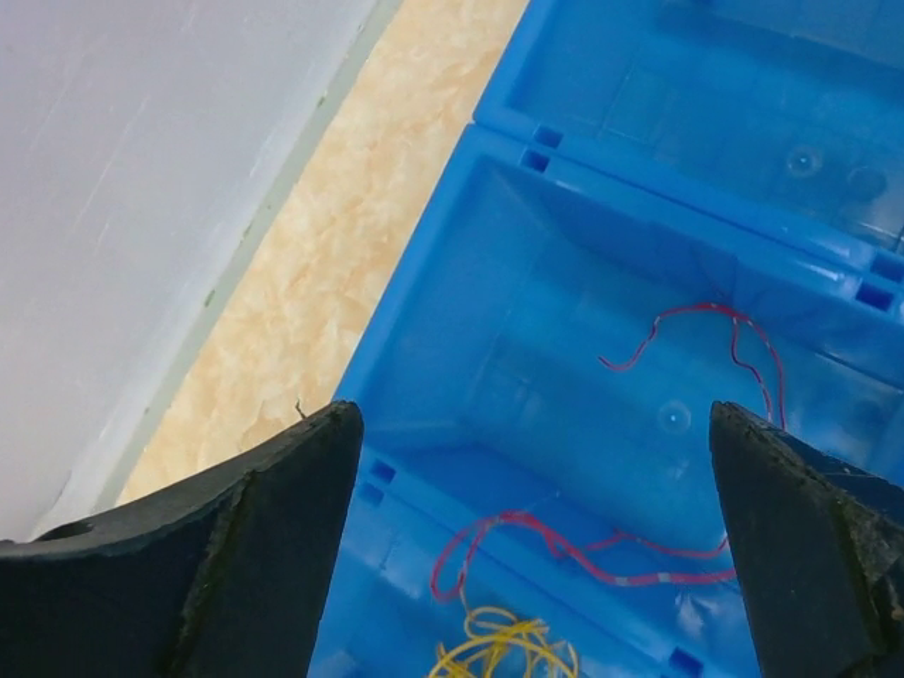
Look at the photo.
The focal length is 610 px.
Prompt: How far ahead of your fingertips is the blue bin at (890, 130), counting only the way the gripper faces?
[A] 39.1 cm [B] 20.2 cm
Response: B

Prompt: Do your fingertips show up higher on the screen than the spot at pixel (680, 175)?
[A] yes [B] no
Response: B

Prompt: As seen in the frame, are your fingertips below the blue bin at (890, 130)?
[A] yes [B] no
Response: A

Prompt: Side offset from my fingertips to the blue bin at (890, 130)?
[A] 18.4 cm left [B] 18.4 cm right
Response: B

